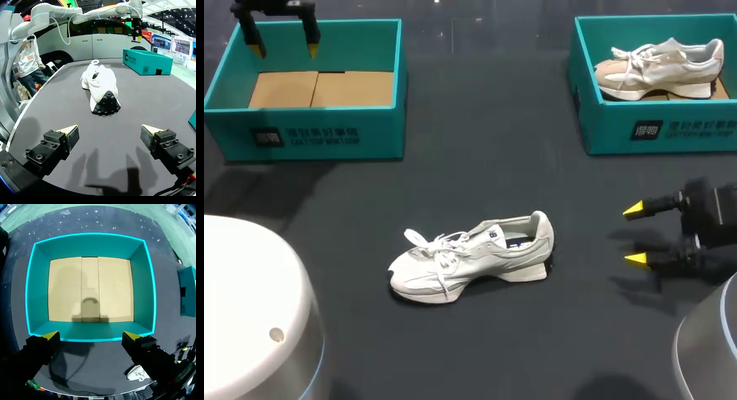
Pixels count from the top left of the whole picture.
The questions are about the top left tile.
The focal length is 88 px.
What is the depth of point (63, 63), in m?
2.366
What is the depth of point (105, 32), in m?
2.186
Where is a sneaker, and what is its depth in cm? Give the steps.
Pixel: (100, 88)
Endpoints: (89, 90), (116, 82)
Apparent span = √((116 − 89)² + (90 − 82)²) = 28 px
True span ≈ 7.8 cm
Distance = focal length × true span ÷ apparent span = 88 × 7.8 ÷ 28 = 24.5 cm
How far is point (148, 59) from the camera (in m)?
0.471
